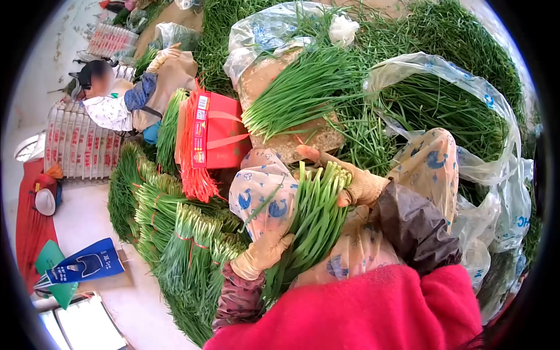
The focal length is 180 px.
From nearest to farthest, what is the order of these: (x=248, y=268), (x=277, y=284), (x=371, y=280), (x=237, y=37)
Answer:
1. (x=371, y=280)
2. (x=248, y=268)
3. (x=277, y=284)
4. (x=237, y=37)

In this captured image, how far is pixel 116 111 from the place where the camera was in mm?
625

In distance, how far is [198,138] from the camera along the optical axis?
1.861 feet

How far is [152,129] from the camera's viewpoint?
0.956 metres

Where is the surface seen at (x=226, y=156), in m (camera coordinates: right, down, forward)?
(-0.190, -0.081, 0.675)

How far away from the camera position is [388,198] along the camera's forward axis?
25.8cm

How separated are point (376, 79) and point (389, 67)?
0.076 m

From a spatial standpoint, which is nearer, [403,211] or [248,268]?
[403,211]

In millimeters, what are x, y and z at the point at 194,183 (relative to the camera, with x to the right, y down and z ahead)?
(-289, 24, 601)

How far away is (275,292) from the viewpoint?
344 millimetres

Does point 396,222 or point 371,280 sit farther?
point 396,222

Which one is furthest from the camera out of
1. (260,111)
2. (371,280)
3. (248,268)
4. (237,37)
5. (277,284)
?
(237,37)

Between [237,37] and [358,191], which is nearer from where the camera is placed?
[358,191]

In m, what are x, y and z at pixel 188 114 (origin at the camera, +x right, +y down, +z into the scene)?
(-0.331, -0.240, 0.595)

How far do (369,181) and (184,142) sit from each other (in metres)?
0.619

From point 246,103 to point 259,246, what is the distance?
1.782ft

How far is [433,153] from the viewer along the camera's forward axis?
0.281 m

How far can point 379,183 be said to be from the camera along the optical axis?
0.874 feet

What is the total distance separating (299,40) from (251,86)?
272mm

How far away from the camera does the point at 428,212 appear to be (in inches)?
8.84

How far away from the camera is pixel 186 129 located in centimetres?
59.9

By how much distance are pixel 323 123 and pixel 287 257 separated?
0.406m

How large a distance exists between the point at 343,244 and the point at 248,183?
29.0cm
